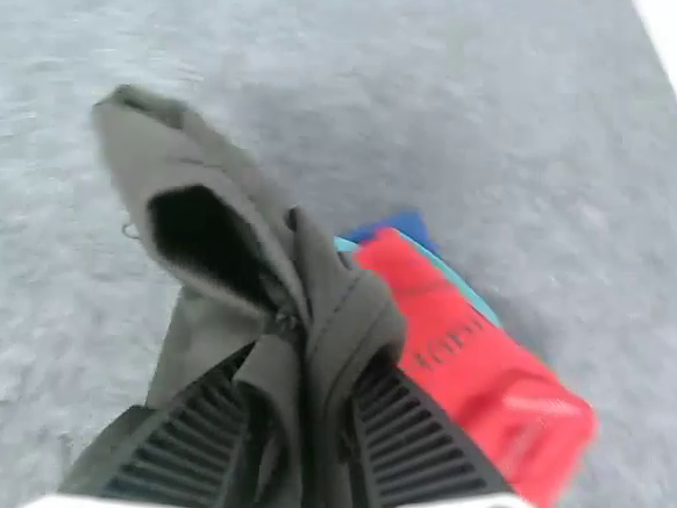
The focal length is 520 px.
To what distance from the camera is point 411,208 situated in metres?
0.38

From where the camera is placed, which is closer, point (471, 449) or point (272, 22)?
point (471, 449)

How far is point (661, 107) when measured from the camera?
43.1cm

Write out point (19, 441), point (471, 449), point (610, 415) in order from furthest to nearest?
point (610, 415) → point (19, 441) → point (471, 449)

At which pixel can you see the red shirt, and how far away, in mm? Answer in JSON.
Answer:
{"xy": [475, 353], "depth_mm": 287}

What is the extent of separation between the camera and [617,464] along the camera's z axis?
35.0 cm

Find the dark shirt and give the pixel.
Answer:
(235, 243)

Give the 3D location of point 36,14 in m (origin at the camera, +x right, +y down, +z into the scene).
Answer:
(-0.212, -0.168, 0.373)

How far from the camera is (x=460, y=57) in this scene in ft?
1.36

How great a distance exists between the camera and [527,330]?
1.200 ft

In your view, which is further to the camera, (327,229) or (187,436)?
(327,229)

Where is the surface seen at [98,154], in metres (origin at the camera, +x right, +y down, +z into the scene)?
(-0.160, -0.066, 0.353)

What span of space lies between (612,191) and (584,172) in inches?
1.01

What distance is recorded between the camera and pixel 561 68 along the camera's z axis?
427 mm

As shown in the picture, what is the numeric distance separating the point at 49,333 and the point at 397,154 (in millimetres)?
258

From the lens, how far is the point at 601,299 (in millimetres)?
381

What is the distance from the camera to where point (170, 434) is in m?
0.09

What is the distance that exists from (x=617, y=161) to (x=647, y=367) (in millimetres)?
160

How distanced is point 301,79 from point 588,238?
0.800 ft
